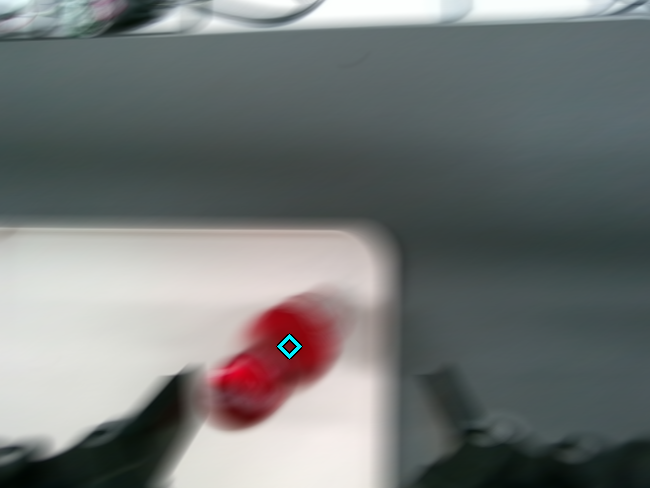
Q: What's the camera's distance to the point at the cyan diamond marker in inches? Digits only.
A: 7.9
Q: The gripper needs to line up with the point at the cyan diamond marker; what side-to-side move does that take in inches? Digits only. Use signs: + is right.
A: -0.4
